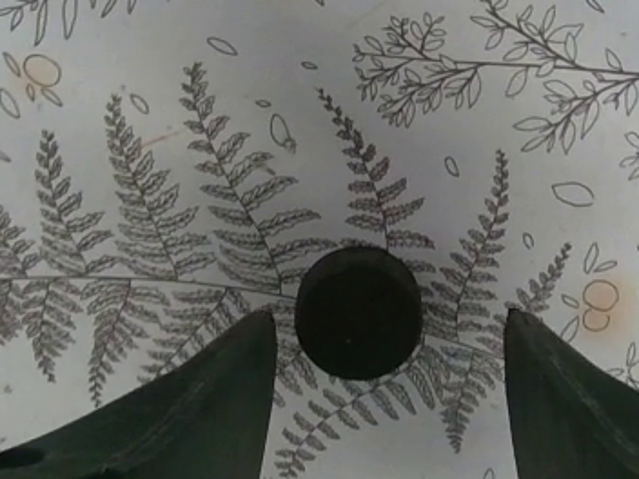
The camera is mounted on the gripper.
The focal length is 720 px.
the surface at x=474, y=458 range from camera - 18.3 centimetres
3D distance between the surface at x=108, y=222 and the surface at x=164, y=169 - 1.9 centimetres
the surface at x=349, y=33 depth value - 15.7 centimetres
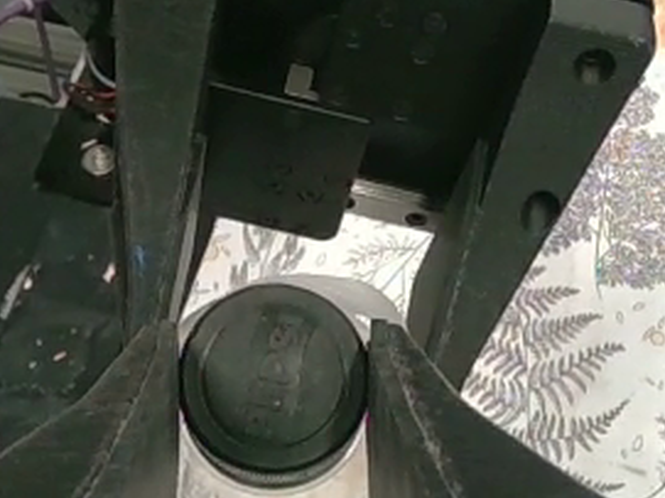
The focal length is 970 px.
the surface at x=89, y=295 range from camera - 51.1 centimetres
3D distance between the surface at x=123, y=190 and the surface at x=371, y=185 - 7.5 centimetres
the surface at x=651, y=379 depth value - 49.4 centimetres
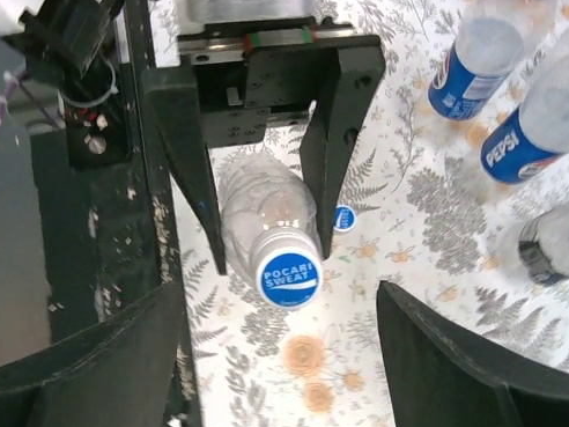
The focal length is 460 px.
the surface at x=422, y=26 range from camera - 55.4 centimetres
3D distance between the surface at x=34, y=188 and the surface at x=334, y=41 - 42.8 centimetres
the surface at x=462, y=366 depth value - 7.9 centimetres
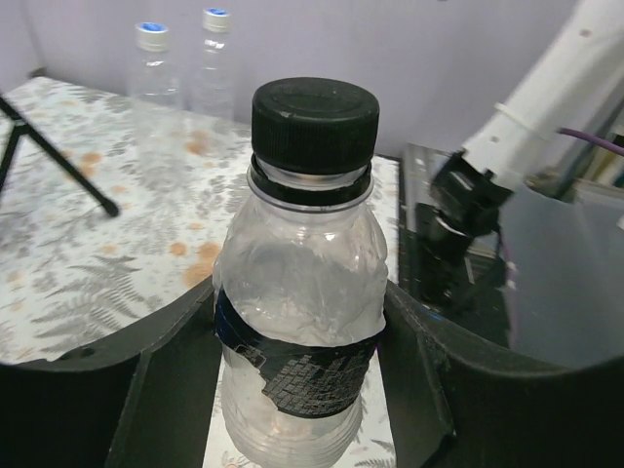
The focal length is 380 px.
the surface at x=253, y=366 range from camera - 10.8 centimetres
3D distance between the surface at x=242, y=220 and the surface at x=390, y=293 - 5.3 centimetres
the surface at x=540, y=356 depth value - 45.2 centimetres
